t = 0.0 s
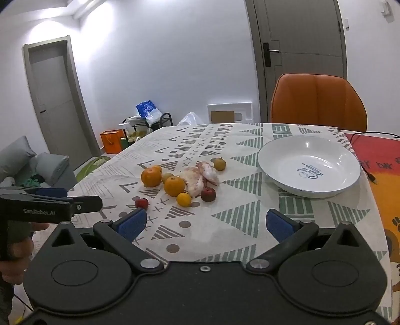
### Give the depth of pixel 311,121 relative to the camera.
71 cm or so.

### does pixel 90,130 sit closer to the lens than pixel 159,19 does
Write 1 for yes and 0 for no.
0

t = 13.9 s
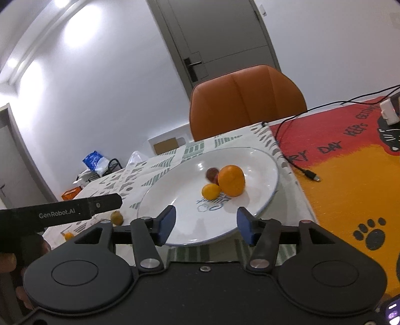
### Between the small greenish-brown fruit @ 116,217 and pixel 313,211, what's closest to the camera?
It's pixel 313,211.

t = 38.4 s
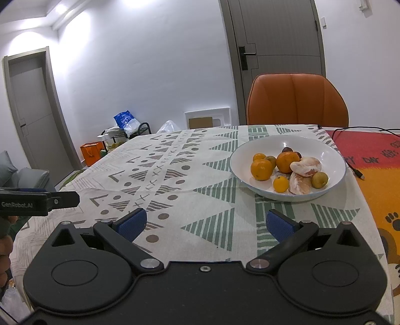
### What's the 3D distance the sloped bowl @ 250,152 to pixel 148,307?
Roughly 34 cm.

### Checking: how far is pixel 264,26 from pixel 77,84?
About 233 cm apart.

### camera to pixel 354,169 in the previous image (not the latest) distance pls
Roughly 21 cm.

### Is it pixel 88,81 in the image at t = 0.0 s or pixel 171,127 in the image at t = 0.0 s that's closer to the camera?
Should be pixel 171,127 in the image at t = 0.0 s.

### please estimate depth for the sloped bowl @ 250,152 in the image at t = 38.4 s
Maybe 35 cm.

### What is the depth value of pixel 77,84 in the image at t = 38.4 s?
190 cm.

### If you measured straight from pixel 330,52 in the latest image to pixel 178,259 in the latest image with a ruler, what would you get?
My estimate is 170 cm.

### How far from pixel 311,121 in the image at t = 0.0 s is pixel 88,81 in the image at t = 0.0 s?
Roughly 280 cm.

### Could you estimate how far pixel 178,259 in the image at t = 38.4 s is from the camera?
I'd say 20 cm.

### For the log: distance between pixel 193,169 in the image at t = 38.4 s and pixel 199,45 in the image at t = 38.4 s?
My estimate is 153 cm.

